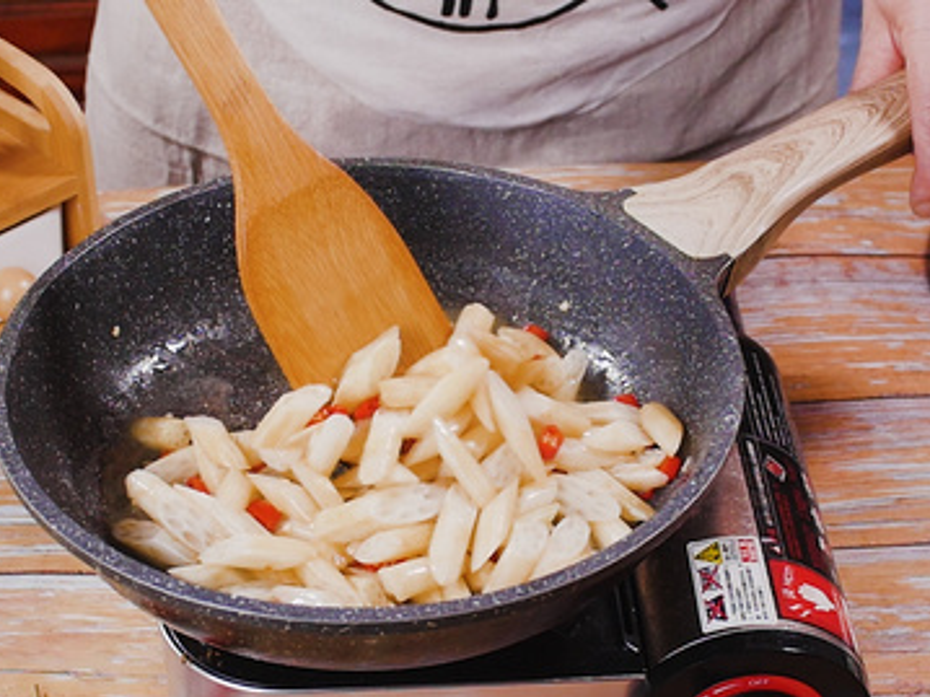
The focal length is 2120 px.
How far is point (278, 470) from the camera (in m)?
0.850
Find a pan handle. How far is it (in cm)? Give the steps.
Pixel: (775, 177)
Opposite edges: (661, 237), (907, 107)
Apparent span = √((907 - 661)² + (237 - 107)²) = 278 px
Actual span ≈ 11.7 cm
Distance from the camera = focal length · actual span / apparent span = 2120 · 11.7 / 278 = 89.2 cm
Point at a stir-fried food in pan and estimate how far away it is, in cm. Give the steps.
Pixel: (405, 478)
Opposite edges: (115, 524), (680, 431)
Apparent span = √((680 - 115)² + (524 - 431)²) = 573 px
Actual span ≈ 22.5 cm
Distance from the camera = focal length · actual span / apparent span = 2120 · 22.5 / 573 = 83.2 cm
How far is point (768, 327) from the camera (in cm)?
103.7
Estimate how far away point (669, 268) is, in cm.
86.8
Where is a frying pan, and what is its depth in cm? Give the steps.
Pixel: (465, 250)
Opposite edges: (6, 467), (907, 141)
Apparent span = √((907 - 6)² + (467 - 141)²) = 958 px
Actual span ≈ 40.2 cm
Distance from the camera = focal length · actual span / apparent span = 2120 · 40.2 / 958 = 89.0 cm
